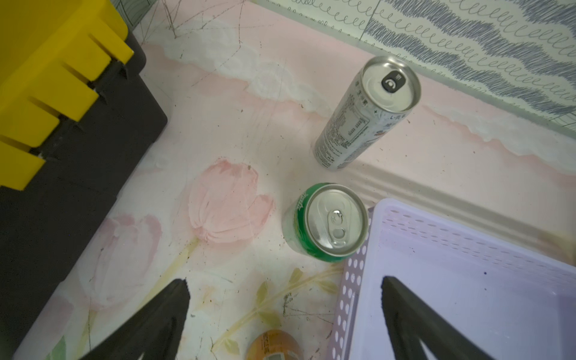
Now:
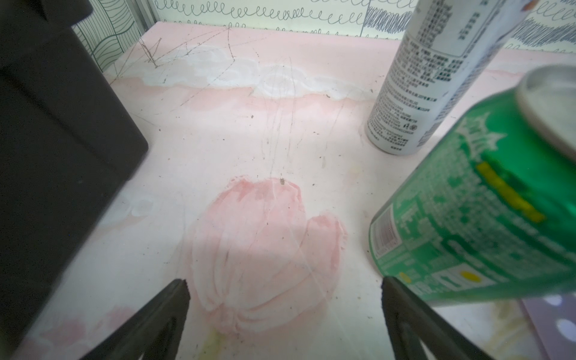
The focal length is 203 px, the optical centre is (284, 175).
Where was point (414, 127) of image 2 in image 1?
[333, 160]
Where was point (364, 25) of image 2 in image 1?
[365, 32]
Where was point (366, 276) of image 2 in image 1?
[276, 232]
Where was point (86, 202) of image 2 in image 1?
[132, 157]
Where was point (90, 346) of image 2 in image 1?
[137, 228]
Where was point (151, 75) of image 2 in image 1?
[171, 46]
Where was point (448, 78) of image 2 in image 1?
[346, 147]
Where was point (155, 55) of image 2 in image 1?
[175, 22]
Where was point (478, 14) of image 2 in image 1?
[354, 129]
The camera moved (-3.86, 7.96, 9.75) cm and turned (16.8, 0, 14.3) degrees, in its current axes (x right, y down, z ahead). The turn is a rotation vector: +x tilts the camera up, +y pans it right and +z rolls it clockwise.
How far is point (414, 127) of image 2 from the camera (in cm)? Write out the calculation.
In image 1: (333, 160)
Lens distortion: small
With the camera's turn undone = (333, 160) rotated by (-16.8, 0, -14.3) degrees = (336, 208)
Disparity in y = 208 - 127 = 81 px
Pixels from centre = 208 - 175 = 33 px
Depth = (focal length * move down - pixels from centre * move ahead) / disparity = (203 * 7.96 - 33 * 9.75) / 81 = (1615.88 - 321.75) / 81 = 1294.13 / 81 = 16.0 cm
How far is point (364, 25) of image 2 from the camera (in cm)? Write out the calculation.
In image 1: (365, 32)
Lens distortion: small, but non-square pixels can throw off triangulation
Depth: about 35.2 cm
